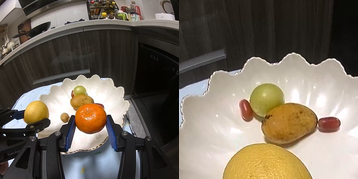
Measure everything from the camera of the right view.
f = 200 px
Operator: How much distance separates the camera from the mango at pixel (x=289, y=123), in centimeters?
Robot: Maybe 23.2 centimeters.
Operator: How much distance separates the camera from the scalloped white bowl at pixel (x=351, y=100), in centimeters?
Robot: Maybe 27.2 centimeters.
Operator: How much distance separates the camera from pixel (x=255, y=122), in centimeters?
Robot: Maybe 28.4 centimeters.
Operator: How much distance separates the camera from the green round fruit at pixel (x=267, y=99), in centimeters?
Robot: Maybe 26.3 centimeters.
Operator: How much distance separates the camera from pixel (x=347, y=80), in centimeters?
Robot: Maybe 28.1 centimeters.
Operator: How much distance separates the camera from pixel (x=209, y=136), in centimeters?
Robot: Maybe 24.1 centimeters.
